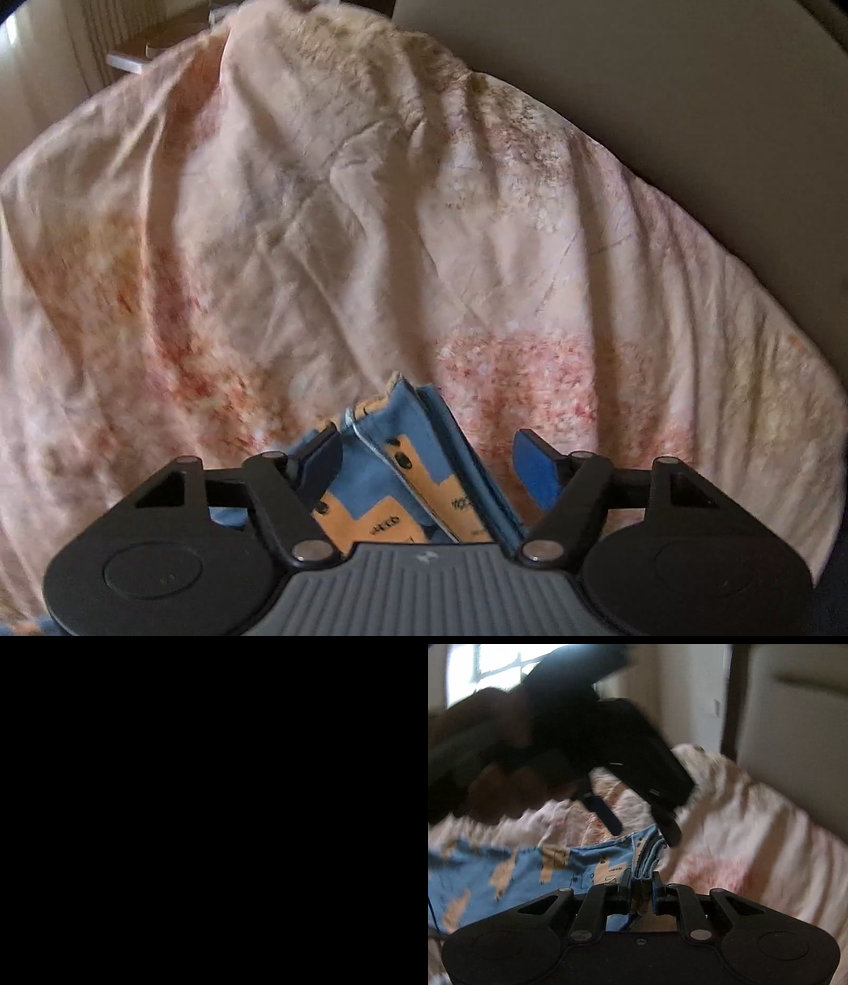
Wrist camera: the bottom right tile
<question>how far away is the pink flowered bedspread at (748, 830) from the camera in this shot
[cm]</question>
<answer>28.6 centimeters</answer>
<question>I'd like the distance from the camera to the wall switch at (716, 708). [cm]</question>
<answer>91.0 centimeters</answer>
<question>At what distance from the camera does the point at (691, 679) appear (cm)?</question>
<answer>101.0 centimeters</answer>
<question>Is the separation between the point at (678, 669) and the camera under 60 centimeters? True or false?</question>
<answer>False</answer>
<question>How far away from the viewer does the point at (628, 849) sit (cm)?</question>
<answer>26.1 centimeters</answer>
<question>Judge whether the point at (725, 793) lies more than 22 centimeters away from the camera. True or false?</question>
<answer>True</answer>
